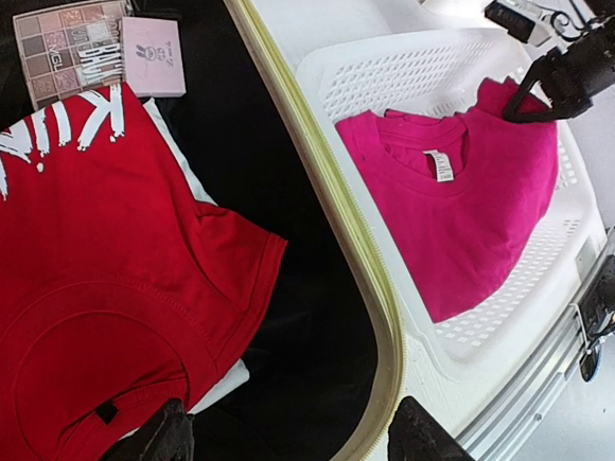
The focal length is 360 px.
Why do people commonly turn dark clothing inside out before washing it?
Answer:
Turning dark clothing inside out helps to reduce fading and wear on its outer surface.
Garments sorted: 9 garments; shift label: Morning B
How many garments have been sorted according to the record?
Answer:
The record states that 9 garments have been sorted.
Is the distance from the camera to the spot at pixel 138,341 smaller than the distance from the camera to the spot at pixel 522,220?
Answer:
Yes.
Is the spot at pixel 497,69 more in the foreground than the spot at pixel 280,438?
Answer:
No.
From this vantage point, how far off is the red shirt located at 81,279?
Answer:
Seen from the camera, the red shirt located at 81,279 lies at a depth of 19.8 centimetres.
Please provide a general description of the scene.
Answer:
Two garments are visible: a red one with white lettering lies on a black surface, and a bright pink one rests in a white perforated basket. A black gripper at the upper right is in contact with the pink garment. A makeup palette and a small pink box are located near the upper left.
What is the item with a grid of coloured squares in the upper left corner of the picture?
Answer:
A makeup palette
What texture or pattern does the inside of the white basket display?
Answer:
Rows of small perforations
